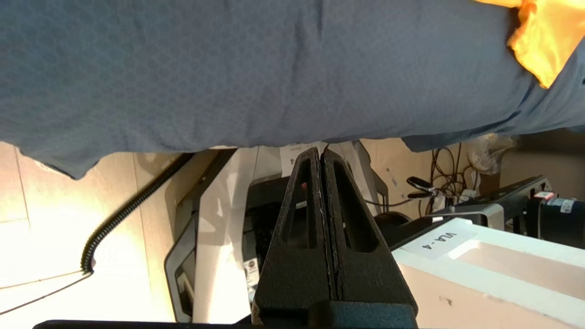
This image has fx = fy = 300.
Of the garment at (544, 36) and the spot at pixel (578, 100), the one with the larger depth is the spot at pixel (578, 100).
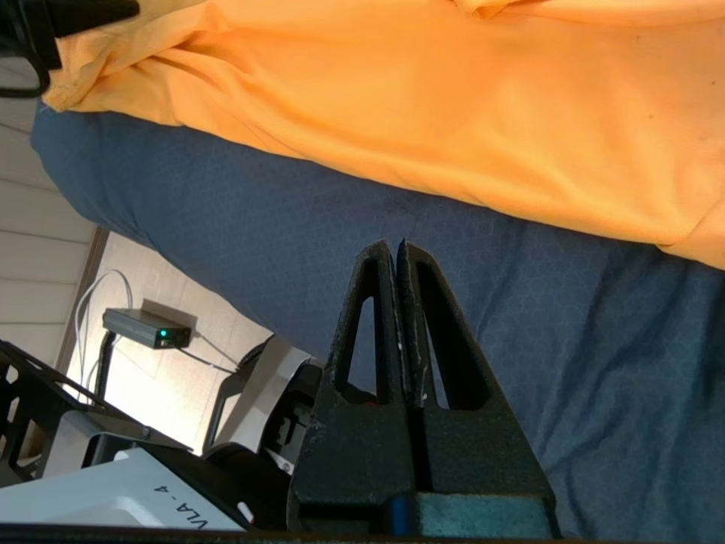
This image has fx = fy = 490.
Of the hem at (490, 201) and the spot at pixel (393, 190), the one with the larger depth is the spot at pixel (393, 190).
